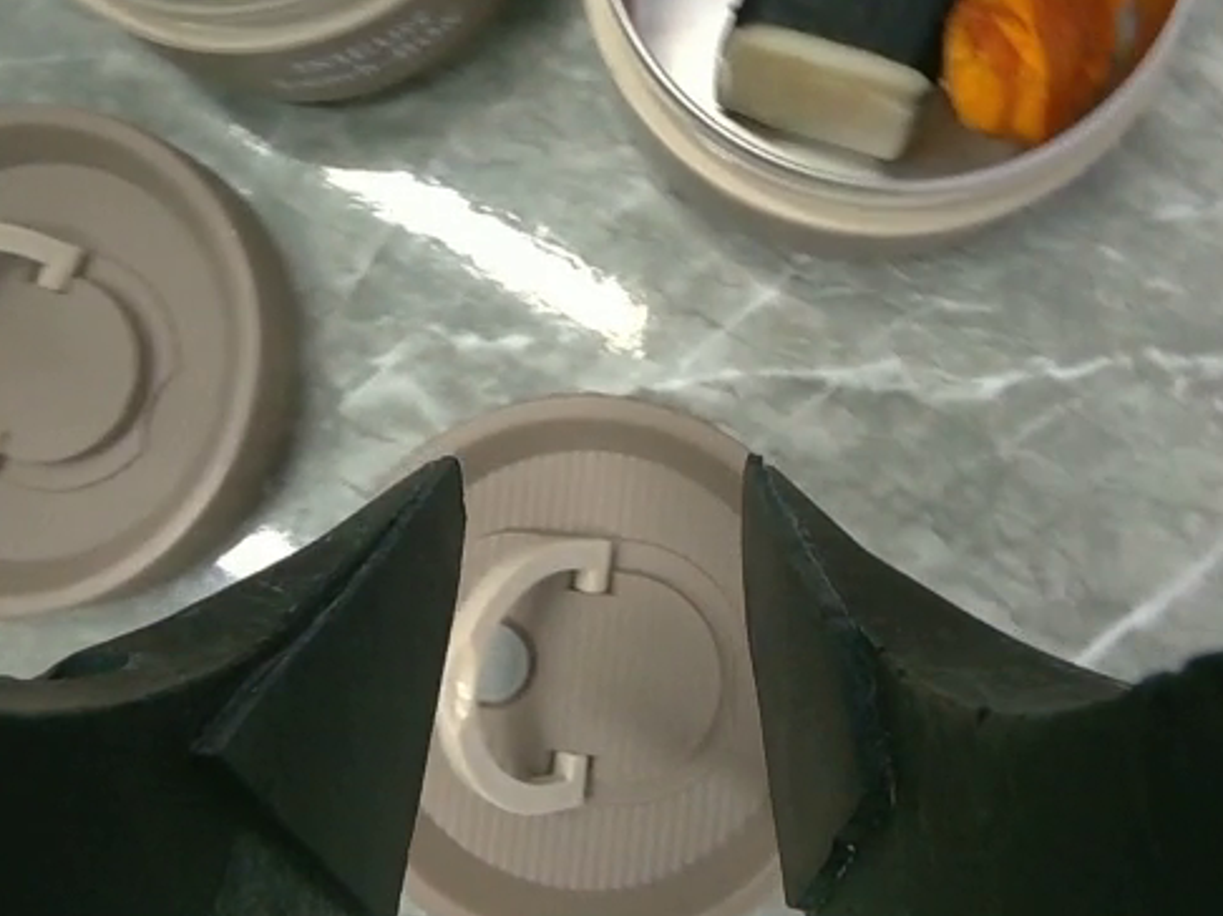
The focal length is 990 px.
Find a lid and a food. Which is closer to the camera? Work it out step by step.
Lid: at (54, 318), depth ≈ 21.9 cm
Food: at (831, 49), depth ≈ 17.9 cm
Comparison: 17.9 < 21.9
Closer: food
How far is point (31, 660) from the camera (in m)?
0.230
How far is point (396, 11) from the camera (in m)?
0.198
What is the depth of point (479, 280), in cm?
23.1
